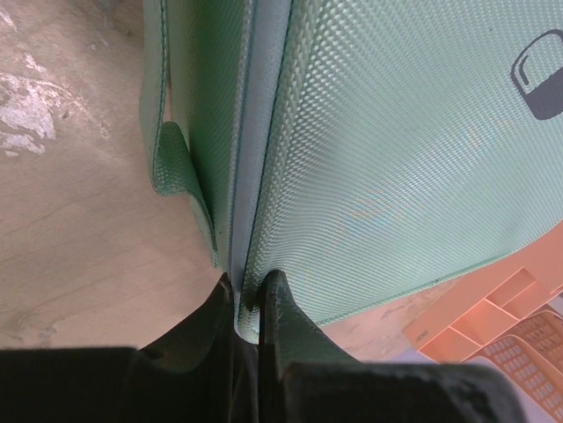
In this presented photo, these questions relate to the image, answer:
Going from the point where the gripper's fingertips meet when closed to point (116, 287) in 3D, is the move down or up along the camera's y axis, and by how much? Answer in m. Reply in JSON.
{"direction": "down", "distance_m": 0.023}

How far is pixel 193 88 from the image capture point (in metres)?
0.12

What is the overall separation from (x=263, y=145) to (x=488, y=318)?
25.75 inches

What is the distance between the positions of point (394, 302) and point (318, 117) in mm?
492

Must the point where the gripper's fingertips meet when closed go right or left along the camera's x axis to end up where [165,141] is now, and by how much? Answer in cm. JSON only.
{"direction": "left", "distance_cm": 3.2}

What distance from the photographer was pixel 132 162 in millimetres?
179

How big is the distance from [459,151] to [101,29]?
136 mm

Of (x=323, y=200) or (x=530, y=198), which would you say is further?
(x=530, y=198)

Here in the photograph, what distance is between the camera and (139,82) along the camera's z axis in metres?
0.15

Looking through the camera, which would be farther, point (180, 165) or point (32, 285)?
point (32, 285)

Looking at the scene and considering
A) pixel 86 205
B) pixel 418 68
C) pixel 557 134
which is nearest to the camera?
pixel 418 68

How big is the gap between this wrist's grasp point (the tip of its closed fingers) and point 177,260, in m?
0.12

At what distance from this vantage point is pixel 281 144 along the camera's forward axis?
0.328 ft

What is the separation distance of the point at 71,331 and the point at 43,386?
26.5 centimetres

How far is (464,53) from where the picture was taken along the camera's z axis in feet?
0.36

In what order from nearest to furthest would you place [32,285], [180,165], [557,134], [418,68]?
[418,68], [180,165], [557,134], [32,285]

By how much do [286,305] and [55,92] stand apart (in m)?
0.12

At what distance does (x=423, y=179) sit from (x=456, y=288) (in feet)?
1.79

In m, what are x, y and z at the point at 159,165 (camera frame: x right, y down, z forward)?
(-0.043, -0.016, 0.134)

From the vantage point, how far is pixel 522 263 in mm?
536

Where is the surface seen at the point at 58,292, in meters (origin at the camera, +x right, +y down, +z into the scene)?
(-0.133, 0.048, 0.221)

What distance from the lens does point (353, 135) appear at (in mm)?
110

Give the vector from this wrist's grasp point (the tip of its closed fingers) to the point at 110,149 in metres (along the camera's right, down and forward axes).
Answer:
(-0.067, -0.054, 0.021)

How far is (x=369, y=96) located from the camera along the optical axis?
0.10m

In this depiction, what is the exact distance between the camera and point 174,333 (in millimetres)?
88

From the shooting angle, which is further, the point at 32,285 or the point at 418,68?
the point at 32,285

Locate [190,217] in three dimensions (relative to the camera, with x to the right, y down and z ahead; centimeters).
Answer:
(-5.4, 0.3, 22.4)
